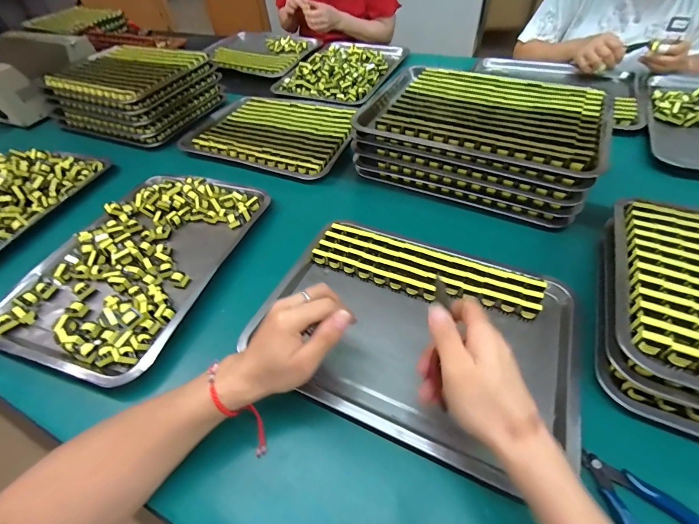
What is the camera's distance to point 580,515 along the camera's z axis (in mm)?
195

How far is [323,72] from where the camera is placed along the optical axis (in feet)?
3.009

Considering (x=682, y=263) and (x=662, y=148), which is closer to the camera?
(x=682, y=263)

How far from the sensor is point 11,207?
0.602 meters

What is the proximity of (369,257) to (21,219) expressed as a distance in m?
0.640

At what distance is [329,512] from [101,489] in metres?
0.200

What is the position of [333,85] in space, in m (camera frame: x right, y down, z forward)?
(-0.041, -0.470, 0.879)

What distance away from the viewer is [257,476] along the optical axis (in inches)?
12.99

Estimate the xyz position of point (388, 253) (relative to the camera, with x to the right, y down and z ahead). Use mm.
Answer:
(59, -13, 496)

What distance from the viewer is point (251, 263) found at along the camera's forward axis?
553 millimetres

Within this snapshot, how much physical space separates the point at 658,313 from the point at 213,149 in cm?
78.5

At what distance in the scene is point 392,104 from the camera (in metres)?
0.596

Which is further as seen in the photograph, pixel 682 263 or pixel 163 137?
pixel 163 137

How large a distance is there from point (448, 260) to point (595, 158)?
0.794ft

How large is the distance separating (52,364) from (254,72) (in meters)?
0.933

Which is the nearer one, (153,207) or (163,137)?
(153,207)

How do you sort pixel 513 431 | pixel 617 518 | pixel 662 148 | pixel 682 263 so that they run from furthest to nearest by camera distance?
pixel 662 148 → pixel 682 263 → pixel 617 518 → pixel 513 431

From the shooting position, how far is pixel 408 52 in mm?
1012

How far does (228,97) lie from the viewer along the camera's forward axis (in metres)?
0.920

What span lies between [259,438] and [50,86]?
0.995 meters

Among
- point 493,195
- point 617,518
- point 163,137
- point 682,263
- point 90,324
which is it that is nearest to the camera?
point 617,518

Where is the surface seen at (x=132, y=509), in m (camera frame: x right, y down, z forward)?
(-0.204, 0.232, 0.309)

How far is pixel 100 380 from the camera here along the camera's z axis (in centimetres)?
37.8
